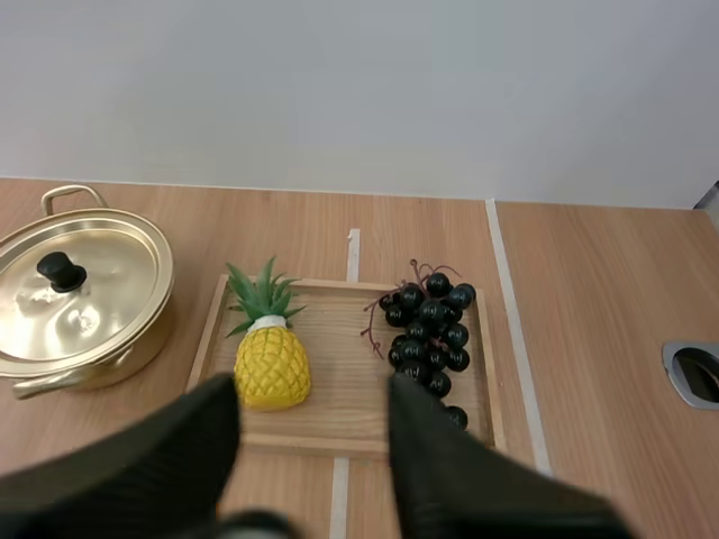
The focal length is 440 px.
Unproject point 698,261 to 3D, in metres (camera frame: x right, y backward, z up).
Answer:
(0.376, -0.485, 0.014)

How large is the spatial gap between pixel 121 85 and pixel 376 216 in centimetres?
29.6

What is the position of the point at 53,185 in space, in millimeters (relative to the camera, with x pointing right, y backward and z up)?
(-383, -530, 108)

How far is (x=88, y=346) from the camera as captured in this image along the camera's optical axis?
328 mm

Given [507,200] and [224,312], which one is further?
[507,200]

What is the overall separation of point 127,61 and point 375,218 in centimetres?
29.4

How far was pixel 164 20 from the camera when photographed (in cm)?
37.9

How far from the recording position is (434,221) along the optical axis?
511 mm

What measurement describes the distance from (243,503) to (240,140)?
35.9cm

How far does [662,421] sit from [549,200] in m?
0.271

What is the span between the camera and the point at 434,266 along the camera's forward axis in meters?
0.472

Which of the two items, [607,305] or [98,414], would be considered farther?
[607,305]

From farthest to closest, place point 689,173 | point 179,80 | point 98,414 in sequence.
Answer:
point 689,173 > point 179,80 > point 98,414

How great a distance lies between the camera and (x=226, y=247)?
0.480 metres

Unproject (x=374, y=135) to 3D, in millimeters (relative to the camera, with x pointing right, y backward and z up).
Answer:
(11, -468, 149)

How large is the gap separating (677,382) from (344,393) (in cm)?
30.9

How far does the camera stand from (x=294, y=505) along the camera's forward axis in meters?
0.331

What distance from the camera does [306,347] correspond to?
402 millimetres

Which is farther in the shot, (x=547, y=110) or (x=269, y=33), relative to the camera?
(x=547, y=110)

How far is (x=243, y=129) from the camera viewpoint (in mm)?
467

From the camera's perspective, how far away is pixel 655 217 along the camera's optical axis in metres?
0.525

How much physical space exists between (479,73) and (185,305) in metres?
0.363

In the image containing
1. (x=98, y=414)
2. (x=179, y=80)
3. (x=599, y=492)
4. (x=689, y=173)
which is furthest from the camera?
(x=689, y=173)
